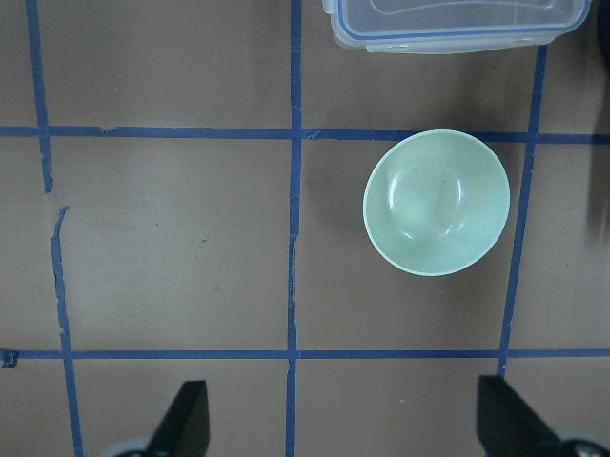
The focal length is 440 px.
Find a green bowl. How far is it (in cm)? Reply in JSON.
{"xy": [437, 202], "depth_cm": 45.2}
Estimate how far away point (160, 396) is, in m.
0.50
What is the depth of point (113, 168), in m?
0.44
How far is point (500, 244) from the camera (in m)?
0.47
